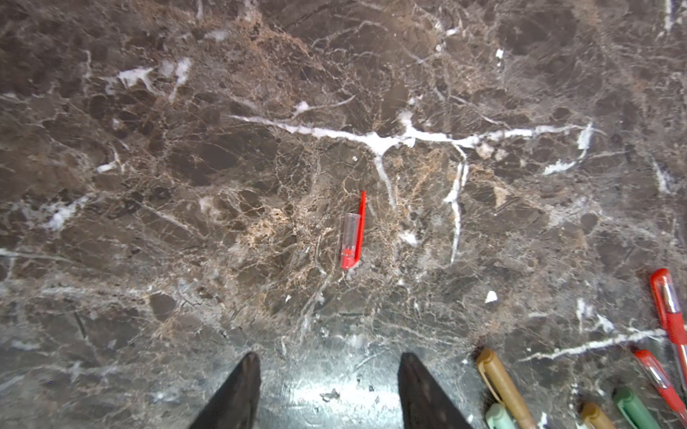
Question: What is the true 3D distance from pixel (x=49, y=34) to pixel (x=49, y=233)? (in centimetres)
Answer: 11 centimetres

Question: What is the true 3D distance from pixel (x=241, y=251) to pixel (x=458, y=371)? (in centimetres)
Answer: 19 centimetres

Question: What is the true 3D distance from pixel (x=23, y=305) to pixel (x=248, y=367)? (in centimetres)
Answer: 18 centimetres

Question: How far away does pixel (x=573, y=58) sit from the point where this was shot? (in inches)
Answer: 9 inches

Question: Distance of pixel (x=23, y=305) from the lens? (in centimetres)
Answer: 15 centimetres

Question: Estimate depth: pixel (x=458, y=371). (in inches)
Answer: 9 inches

